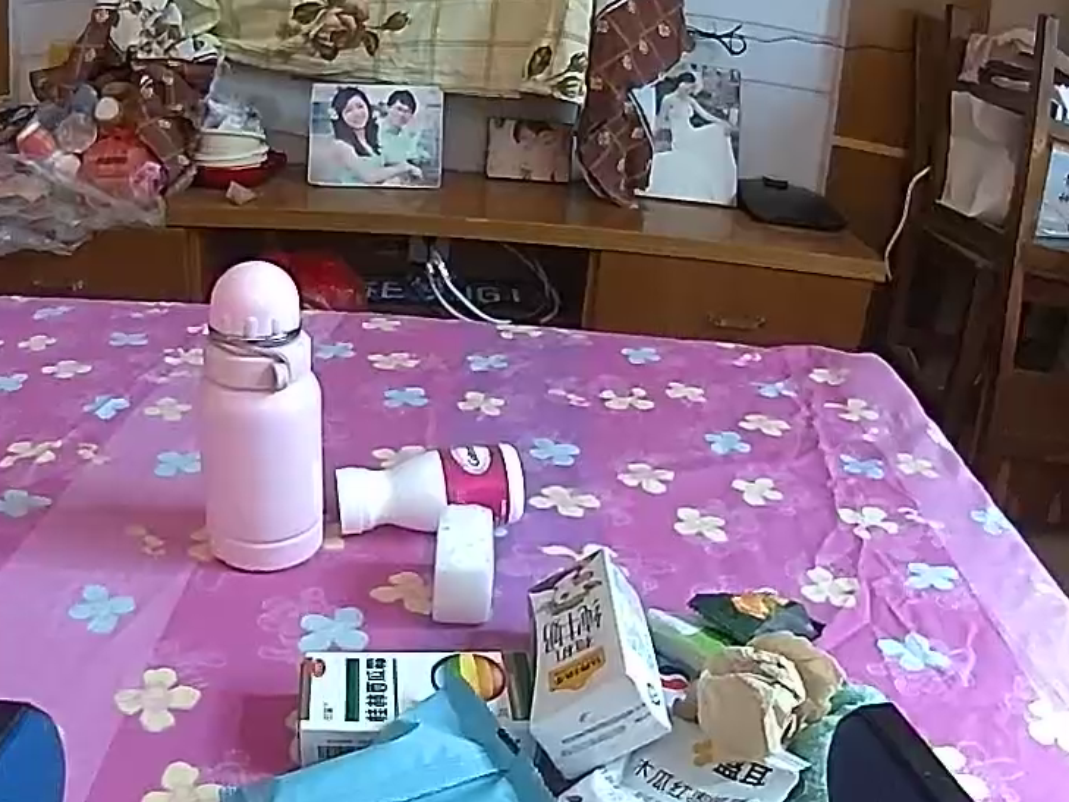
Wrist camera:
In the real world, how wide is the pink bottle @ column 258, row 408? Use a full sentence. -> To grasp the pink bottle @ column 258, row 408, the gripper must open about 2.5 inches.
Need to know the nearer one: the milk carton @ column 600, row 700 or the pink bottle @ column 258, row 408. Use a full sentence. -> Comparing the milk carton @ column 600, row 700 with the pink bottle @ column 258, row 408, the nearer to the camera is the milk carton.
